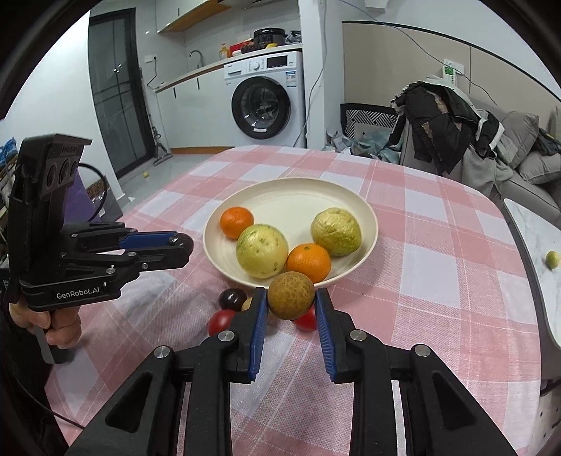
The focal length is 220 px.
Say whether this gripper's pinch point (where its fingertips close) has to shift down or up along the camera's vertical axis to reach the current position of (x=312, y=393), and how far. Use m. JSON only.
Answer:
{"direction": "down", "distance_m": 0.072}

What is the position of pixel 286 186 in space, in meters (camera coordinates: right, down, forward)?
(-0.006, -0.082, 0.308)

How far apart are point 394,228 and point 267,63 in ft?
4.52

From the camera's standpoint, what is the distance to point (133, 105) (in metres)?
1.48

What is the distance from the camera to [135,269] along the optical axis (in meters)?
0.12

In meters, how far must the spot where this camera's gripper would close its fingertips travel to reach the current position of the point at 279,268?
0.06

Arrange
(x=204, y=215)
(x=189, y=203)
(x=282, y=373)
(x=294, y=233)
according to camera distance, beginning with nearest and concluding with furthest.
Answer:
(x=282, y=373)
(x=294, y=233)
(x=204, y=215)
(x=189, y=203)

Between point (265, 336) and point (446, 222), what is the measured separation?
0.29m

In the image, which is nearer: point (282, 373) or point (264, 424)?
point (264, 424)

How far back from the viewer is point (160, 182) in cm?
157.0

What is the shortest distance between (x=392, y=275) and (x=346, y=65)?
1.80m

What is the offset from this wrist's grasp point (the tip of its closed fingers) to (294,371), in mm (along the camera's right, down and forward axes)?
(2, 60, 12)

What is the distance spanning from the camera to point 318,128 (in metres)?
1.24

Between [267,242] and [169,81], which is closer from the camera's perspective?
[267,242]

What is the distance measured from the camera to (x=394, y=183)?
34.2cm

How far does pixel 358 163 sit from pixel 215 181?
0.29m

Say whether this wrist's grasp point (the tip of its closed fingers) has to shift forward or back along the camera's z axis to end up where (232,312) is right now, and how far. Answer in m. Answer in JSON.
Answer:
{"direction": "forward", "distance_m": 0.030}

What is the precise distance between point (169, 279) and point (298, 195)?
0.21m

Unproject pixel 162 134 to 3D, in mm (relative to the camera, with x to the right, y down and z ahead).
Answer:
(-1475, -1253, 1923)

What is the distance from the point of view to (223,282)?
0.689 feet

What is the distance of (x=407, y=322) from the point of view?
160mm

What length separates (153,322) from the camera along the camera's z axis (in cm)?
17.3

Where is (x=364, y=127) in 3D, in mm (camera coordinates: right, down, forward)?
(603, -941, 1505)

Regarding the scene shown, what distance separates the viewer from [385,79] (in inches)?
46.04

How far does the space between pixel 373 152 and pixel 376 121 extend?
339mm

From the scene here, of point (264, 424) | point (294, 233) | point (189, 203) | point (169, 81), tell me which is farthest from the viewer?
point (169, 81)

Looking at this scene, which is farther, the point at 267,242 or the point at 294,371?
the point at 267,242
